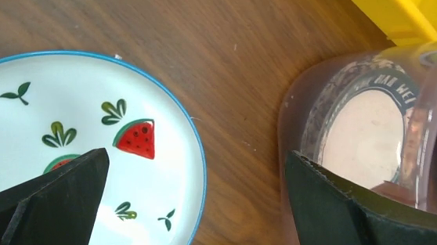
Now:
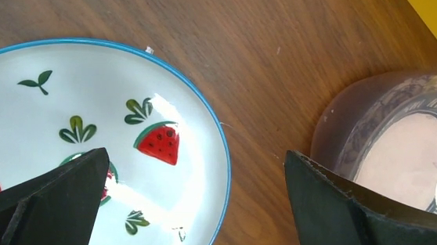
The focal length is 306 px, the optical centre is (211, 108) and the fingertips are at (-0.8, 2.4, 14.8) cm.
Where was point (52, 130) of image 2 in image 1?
[35, 137]
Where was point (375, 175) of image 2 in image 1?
[338, 151]
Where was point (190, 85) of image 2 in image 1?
[160, 85]
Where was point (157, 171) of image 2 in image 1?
[136, 166]
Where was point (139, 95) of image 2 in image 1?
[112, 97]
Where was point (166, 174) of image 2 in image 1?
[146, 168]
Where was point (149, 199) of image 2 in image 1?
[133, 193]
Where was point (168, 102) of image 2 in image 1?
[140, 101]
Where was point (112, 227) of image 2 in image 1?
[101, 222]
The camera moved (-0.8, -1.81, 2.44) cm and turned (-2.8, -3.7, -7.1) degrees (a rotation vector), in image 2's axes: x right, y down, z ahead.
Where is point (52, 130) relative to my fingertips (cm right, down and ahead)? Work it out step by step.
In image 1: (35, 137)
Lens distortion: small
Without the rotation = (35, 137) rotated by (2.8, 3.7, 7.1) degrees = (59, 101)
Parallax in y = 101 - 130 = -29 px
Pixels from centre = 101 - 108 = -7 px
Depth = (focal length * move down - pixels from centre * move ahead) / parallax = (306 * (-1.81) - (-7) * 2.44) / (-29) = (-553.86 - (-17.08)) / (-29) = -536.78 / (-29) = 18.5 cm
Right of the camera = (x - centre x) * depth / focal length = (52 - 211) * 18.5 / 306 = -9.6 cm
Down from the camera = (y - centre y) * depth / focal length = (130 - 108) * 18.5 / 306 = 1.3 cm
Offset = (right, down, depth) - fingertips = (-9.6, 1.3, 18.5) - (-0.8, 2.4, 14.8) = (-8.8, -1.1, 3.7) cm
If I closed now, would that point be between the fingertips? no
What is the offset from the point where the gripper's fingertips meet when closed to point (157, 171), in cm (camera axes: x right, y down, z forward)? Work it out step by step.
In image 1: (136, 166)
Lens distortion: small
Without the rotation = (136, 166) rotated by (2.8, 3.7, 7.1) degrees = (152, 142)
Parallax in y = 142 - 171 = -29 px
Pixels from centre = 142 - 108 = 34 px
Depth = (focal length * move down - pixels from centre * move ahead) / parallax = (306 * (-1.81) - 34 * 2.44) / (-29) = (-553.86 - 82.96) / (-29) = -636.82 / (-29) = 22.0 cm
Right of the camera = (x - centre x) * depth / focal length = (157 - 211) * 22.0 / 306 = -3.9 cm
Down from the camera = (y - centre y) * depth / focal length = (171 - 108) * 22.0 / 306 = 4.5 cm
Offset = (right, down, depth) - fingertips = (-3.9, 4.5, 22.0) - (-0.8, 2.4, 14.8) = (-3.1, 2.1, 7.2) cm
If I closed now, would that point be between the fingertips? no
